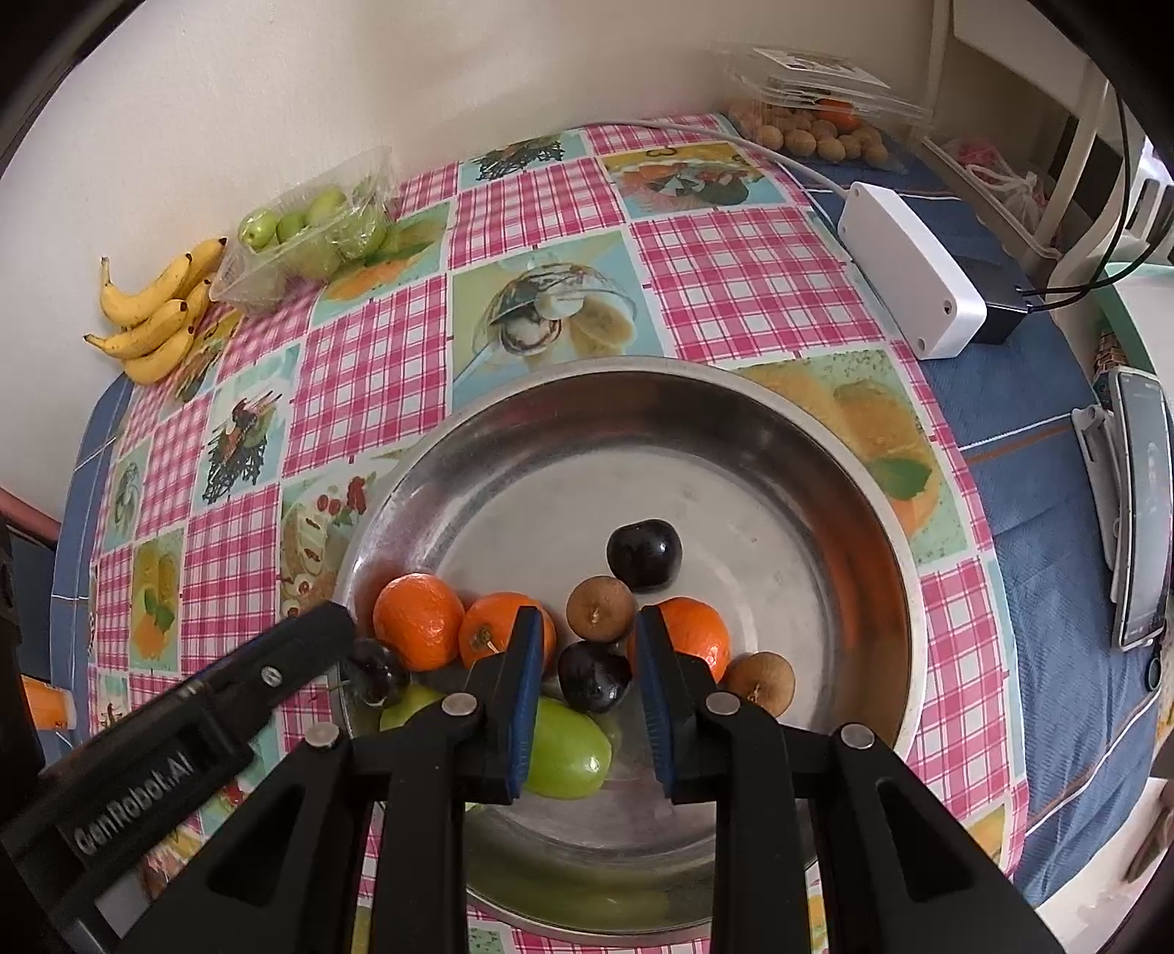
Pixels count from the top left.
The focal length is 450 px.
To get the dark plum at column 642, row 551 sharp after focusing on the green apple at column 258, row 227, would the focus have to move farther out? Answer: no
In which direction, rightward or leftward from the camera, would a sideways sweep of the dark plum bring it into contact with the green apple? Answer: leftward
If I exchange the positions of the dark plum and the green apple, which way does the dark plum travel in this photo, right or left? Answer: left
Towing the dark plum and the green apple away from the lens together, is the green apple the trailing one? Answer: no
